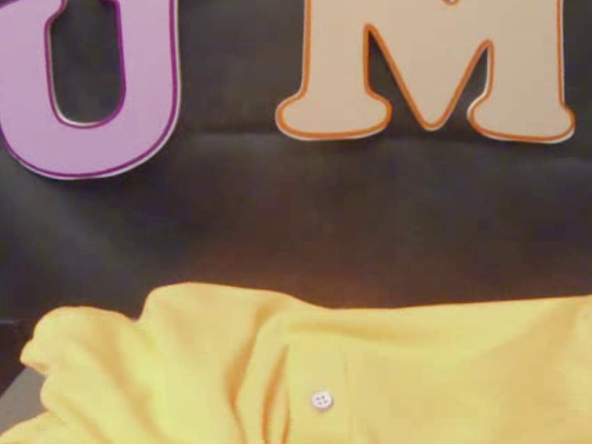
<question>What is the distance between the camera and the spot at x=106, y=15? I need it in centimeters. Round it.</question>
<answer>Looks like 43 cm.</answer>
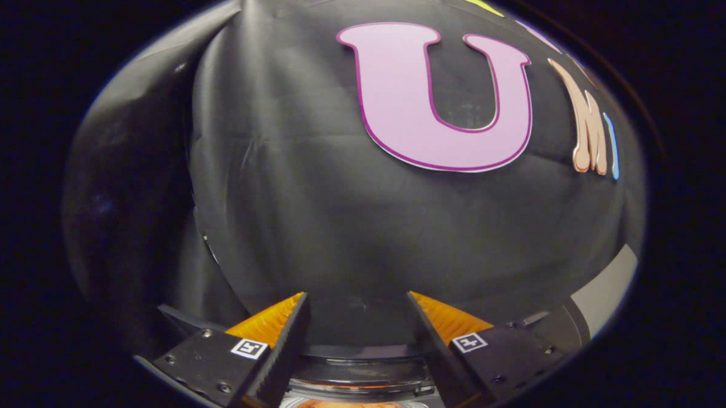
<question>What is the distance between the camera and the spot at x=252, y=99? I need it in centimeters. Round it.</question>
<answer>Looks like 23 cm.</answer>
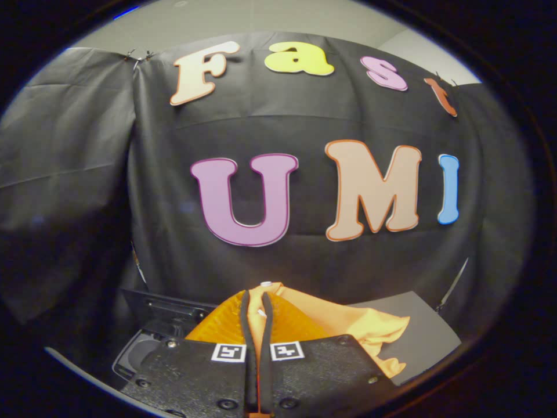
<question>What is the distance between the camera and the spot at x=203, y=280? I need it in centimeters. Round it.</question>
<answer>Looks like 58 cm.</answer>
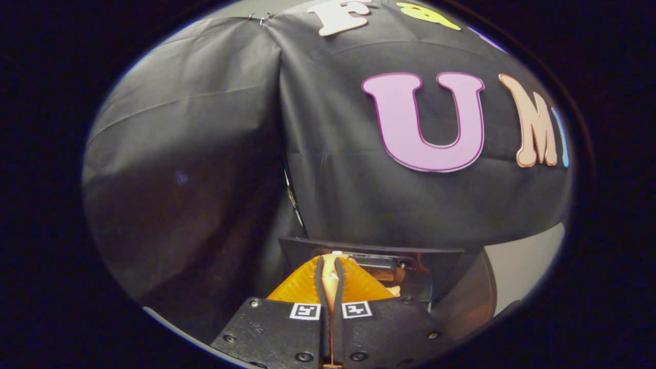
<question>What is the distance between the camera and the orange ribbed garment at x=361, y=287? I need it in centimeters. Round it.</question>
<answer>Looks like 9 cm.</answer>
